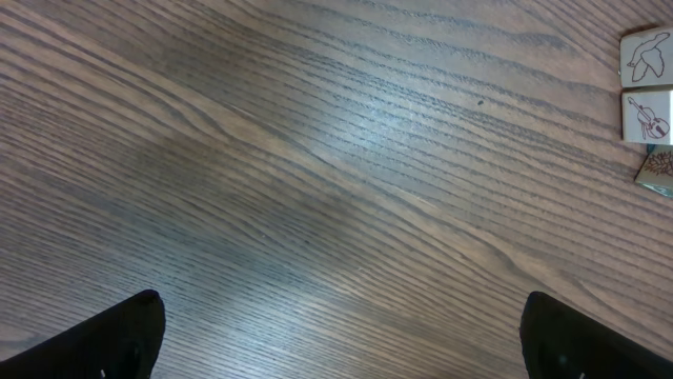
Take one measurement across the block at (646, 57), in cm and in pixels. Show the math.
Real size ≈ 2.9 cm
Endpoints: (646, 31), (646, 85)
Size in the image = 85 - 31 = 54 px
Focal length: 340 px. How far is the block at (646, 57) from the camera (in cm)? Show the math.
Depth = focal length × real size / size in the image = 340 × 2.9 / 54 = 18.3 cm
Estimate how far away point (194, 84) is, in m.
0.17
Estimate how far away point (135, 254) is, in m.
0.19
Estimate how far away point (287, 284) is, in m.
0.20
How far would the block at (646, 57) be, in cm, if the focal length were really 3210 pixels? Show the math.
Depth = focal length × real size / size in the image = 3210 × 2.9 / 54 = 172.4 cm
